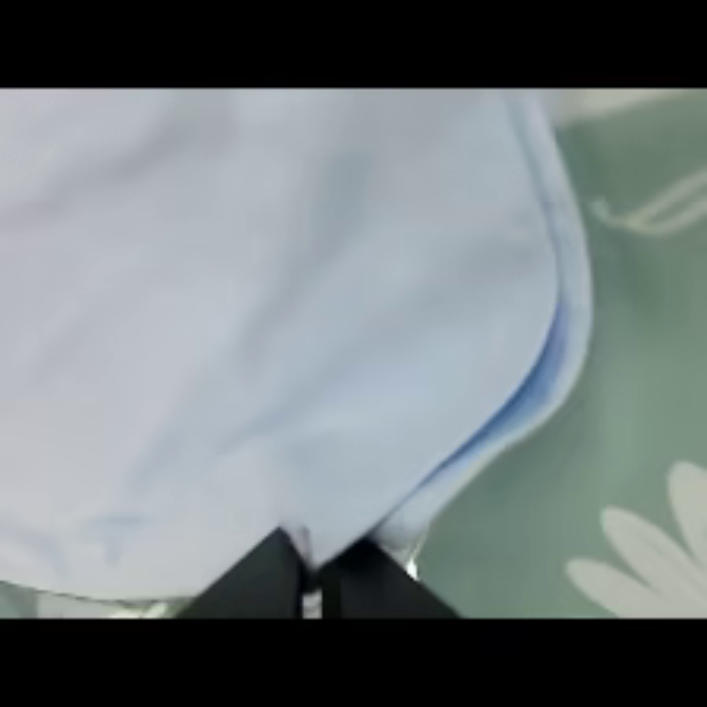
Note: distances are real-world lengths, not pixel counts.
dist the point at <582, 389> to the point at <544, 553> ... 5 cm
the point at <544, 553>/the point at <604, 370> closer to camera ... The point at <604, 370>
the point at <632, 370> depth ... 18 cm
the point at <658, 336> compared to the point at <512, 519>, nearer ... The point at <658, 336>
